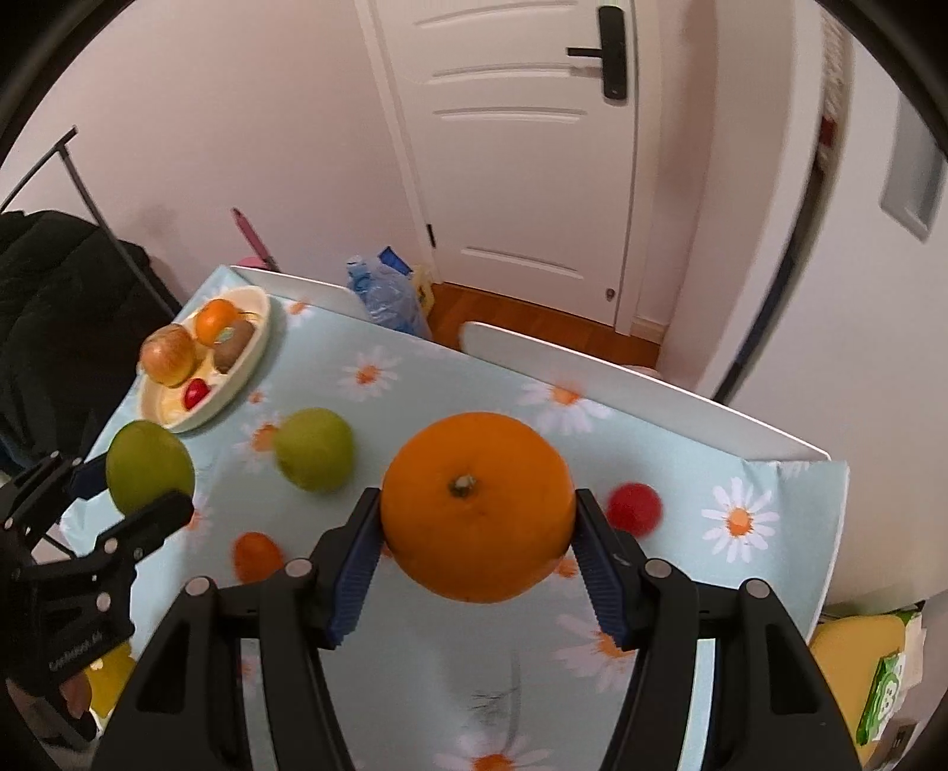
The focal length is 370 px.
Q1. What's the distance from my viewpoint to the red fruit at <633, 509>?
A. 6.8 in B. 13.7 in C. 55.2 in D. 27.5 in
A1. A

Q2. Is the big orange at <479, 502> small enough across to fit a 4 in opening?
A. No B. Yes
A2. B

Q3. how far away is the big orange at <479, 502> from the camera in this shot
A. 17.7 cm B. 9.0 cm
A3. B

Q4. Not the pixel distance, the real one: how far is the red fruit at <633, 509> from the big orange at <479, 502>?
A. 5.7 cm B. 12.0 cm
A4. B

